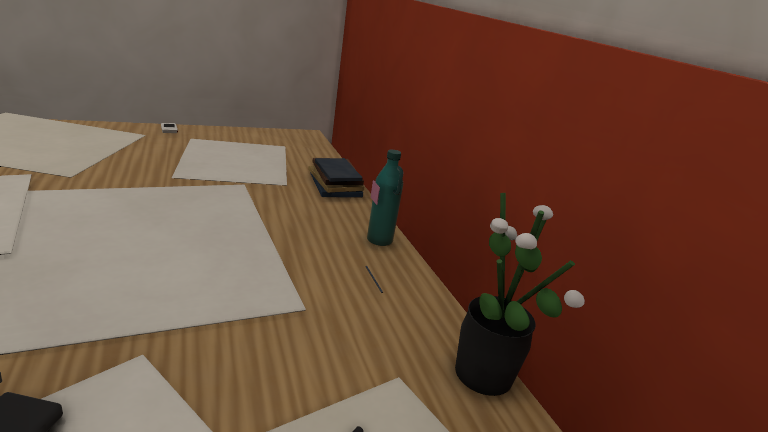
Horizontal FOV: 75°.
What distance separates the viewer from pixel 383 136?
2.84 m

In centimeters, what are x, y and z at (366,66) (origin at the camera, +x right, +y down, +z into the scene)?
(-10.7, -91.7, 306.2)

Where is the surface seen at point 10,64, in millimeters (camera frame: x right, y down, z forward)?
(-2145, -870, 2867)

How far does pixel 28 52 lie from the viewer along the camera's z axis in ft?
9.42

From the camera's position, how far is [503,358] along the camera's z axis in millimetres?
930

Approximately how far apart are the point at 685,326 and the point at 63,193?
1.70 meters

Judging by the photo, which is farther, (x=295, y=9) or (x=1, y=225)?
(x=295, y=9)

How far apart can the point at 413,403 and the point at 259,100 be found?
2.92 metres

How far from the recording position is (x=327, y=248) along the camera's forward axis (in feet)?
4.61

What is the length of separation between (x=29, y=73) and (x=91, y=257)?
2.40 meters

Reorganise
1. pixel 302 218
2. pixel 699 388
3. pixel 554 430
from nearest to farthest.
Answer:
pixel 554 430 < pixel 699 388 < pixel 302 218

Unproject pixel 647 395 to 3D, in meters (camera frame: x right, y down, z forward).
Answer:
(0.672, 0.458, 1.274)

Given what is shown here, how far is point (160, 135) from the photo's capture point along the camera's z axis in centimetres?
202.2

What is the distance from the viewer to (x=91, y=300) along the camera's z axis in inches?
41.40

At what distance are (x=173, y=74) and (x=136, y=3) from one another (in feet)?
1.45

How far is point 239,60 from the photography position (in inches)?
129.67

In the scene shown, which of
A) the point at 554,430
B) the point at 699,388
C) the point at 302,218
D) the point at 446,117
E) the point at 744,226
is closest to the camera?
the point at 554,430

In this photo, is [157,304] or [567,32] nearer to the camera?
[157,304]

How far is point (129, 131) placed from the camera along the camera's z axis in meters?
2.01

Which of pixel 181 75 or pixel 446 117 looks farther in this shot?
pixel 181 75

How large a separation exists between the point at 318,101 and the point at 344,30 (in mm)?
522

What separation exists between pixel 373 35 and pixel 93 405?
100.86 inches

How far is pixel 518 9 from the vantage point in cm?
180.5
